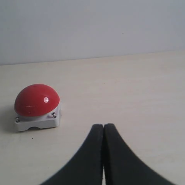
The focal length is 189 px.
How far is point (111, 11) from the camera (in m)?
0.607
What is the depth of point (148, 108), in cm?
43.9
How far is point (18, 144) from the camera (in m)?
0.369
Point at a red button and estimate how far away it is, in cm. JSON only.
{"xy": [37, 100], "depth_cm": 36.0}
